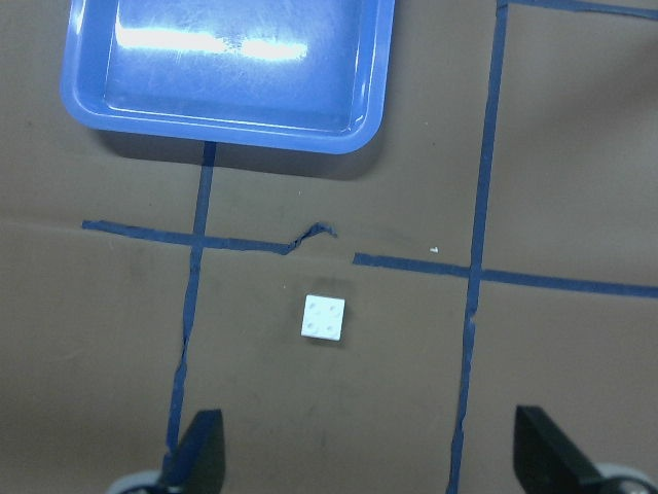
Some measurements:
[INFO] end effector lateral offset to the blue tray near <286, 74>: left 5cm
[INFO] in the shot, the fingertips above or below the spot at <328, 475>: above
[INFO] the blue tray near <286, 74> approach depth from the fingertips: 28cm
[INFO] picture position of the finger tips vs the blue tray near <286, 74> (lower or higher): lower
